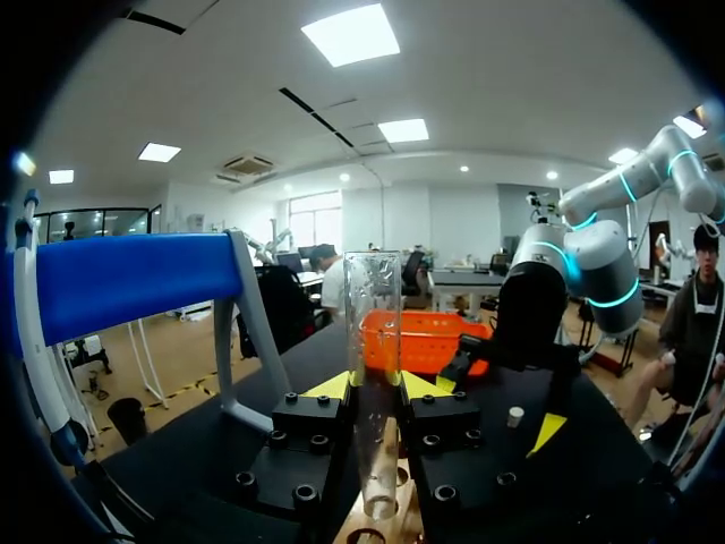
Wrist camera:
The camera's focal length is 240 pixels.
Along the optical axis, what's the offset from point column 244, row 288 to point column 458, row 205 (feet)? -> 15.0 ft.
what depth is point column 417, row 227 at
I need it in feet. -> 16.7 ft.
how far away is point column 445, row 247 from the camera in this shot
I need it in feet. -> 16.3 ft.
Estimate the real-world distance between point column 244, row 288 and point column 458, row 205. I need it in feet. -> 17.3 ft.
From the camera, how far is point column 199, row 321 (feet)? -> 10.2 ft.
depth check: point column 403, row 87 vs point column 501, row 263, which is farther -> Point column 501, row 263.
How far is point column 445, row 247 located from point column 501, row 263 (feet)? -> 4.1 ft.
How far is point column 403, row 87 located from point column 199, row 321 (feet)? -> 13.8 ft.
